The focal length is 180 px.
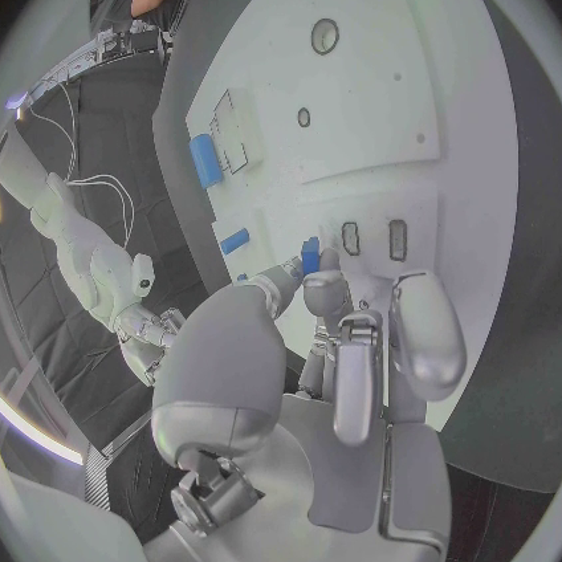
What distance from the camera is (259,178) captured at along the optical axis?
0.624 ft

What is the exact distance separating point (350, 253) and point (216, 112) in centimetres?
18.9

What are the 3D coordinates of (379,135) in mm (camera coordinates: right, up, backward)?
(58, 72, -86)

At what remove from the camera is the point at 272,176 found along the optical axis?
175 mm

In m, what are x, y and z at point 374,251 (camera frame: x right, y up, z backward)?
(0.070, 0.019, -0.123)

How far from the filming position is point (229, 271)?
0.34m

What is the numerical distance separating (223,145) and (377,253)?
0.19 meters

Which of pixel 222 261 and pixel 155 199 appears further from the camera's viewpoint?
pixel 155 199

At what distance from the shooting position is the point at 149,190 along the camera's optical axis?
2.453 feet

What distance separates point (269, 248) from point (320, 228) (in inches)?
3.49

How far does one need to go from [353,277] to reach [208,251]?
397mm

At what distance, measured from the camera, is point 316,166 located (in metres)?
0.13

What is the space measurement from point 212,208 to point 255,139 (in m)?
0.20

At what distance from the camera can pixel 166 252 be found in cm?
89.3

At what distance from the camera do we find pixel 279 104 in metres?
0.13

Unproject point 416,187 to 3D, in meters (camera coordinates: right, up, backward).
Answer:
(0.083, 0.048, -0.086)

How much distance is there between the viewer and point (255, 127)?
154 mm

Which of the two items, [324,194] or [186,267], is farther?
[186,267]

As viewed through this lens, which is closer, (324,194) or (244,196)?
(324,194)

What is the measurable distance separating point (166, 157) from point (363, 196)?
544 mm

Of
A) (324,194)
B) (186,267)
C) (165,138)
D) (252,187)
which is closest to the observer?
(324,194)

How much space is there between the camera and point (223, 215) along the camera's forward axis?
11.45 inches

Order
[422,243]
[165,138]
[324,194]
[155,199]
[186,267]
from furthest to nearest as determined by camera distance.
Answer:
[186,267]
[155,199]
[165,138]
[324,194]
[422,243]
